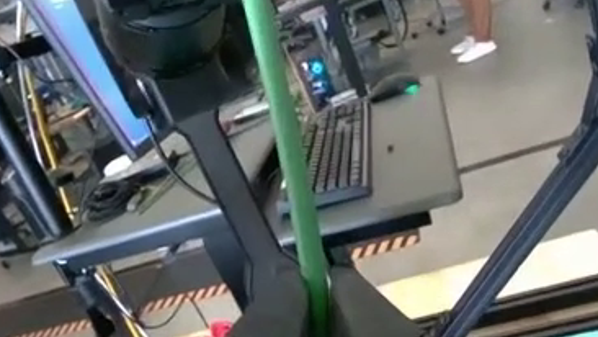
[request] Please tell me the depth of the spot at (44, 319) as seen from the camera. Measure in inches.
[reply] ~117.3 in
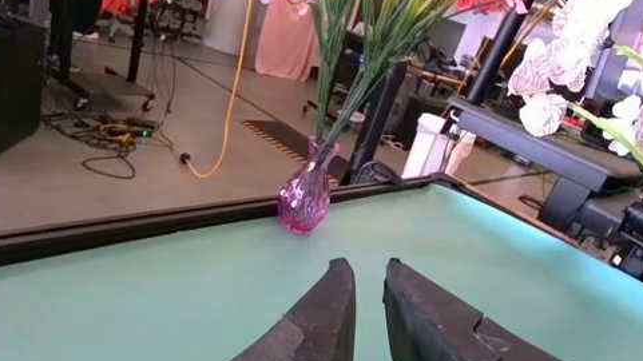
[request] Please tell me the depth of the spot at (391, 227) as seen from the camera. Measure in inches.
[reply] ~24.0 in
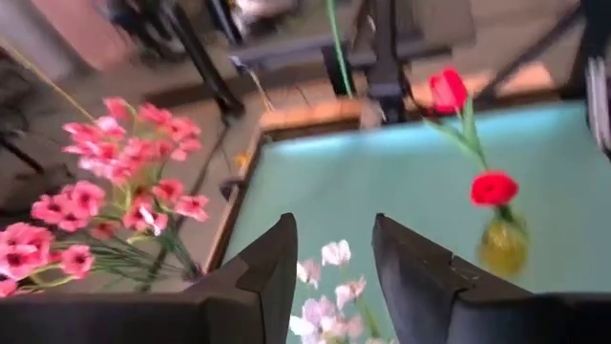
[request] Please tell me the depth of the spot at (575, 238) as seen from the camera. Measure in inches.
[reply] ~18.5 in
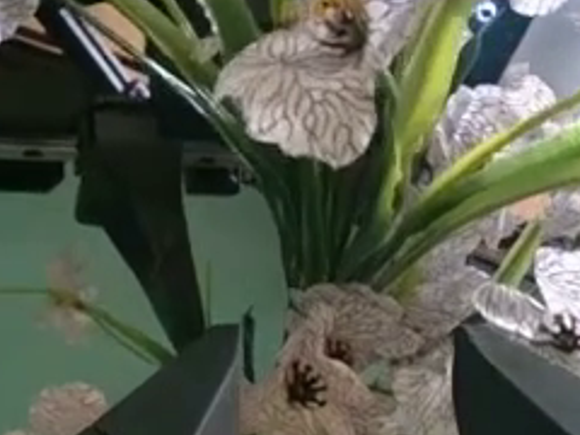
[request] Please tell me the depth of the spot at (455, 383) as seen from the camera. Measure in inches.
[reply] ~4.1 in
